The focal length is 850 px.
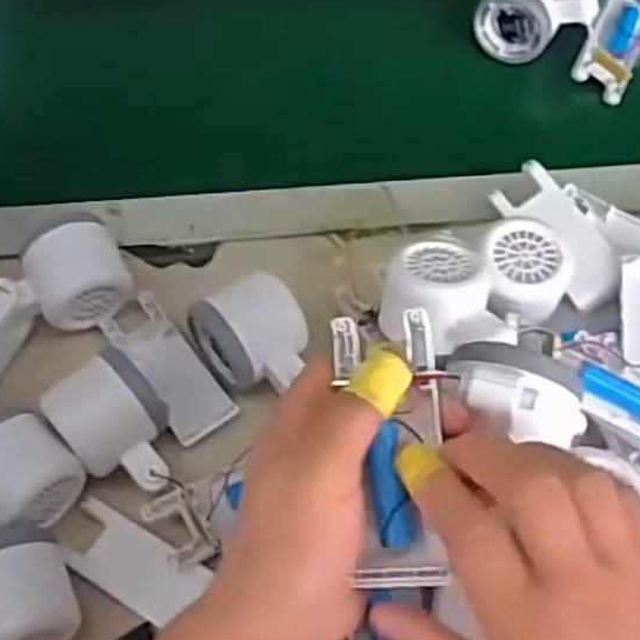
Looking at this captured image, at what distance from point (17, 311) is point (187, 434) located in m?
0.127

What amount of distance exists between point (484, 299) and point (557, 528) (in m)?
0.213

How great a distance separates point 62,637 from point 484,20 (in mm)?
515

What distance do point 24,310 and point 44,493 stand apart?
4.70 inches

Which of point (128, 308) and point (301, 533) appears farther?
point (128, 308)

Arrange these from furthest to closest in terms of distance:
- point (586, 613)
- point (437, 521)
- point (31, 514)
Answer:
point (31, 514)
point (437, 521)
point (586, 613)

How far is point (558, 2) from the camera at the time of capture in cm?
62.4

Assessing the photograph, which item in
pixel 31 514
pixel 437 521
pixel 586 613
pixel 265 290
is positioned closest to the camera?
pixel 586 613

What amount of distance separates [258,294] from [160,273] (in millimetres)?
86

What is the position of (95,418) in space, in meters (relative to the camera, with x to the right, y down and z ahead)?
(-0.126, 0.055, 0.463)

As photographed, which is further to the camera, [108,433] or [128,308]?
[128,308]

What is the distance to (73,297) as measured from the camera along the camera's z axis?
50.0cm

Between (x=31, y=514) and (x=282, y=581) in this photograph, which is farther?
(x=31, y=514)

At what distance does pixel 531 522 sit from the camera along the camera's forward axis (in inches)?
11.12

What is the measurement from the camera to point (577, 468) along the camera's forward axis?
0.292 metres

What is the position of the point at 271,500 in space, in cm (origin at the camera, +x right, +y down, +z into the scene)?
(-1.8, 6.4, 29.6)

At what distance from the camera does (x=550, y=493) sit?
284 millimetres

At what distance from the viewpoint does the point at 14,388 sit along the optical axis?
1.659ft

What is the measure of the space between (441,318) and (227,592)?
221 millimetres

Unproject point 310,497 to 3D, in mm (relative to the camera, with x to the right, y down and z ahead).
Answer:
(-4, 63, 297)

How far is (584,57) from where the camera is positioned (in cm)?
64.2

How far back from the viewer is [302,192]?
578mm

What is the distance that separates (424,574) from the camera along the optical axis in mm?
317
